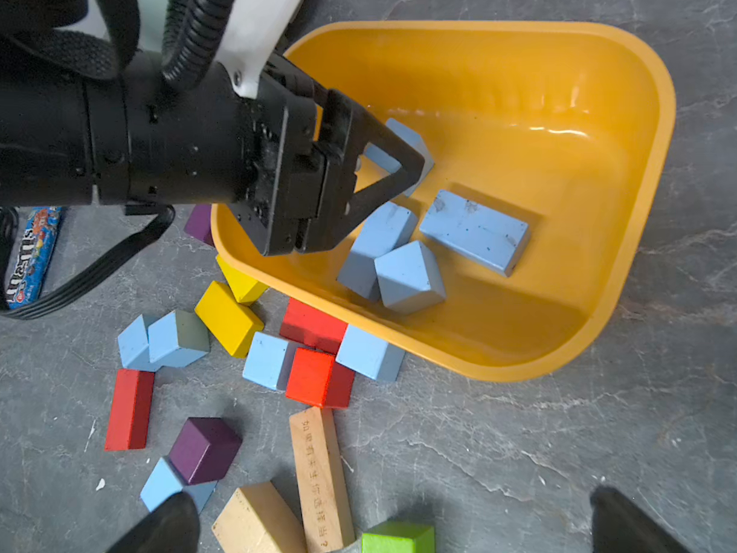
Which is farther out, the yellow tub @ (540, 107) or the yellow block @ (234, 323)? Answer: yellow block
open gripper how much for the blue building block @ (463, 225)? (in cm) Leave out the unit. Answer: 3.0
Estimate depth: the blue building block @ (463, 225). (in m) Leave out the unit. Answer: 0.241
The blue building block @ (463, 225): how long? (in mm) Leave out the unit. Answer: 61
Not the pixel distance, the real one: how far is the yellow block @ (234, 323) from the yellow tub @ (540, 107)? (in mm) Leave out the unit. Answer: 251
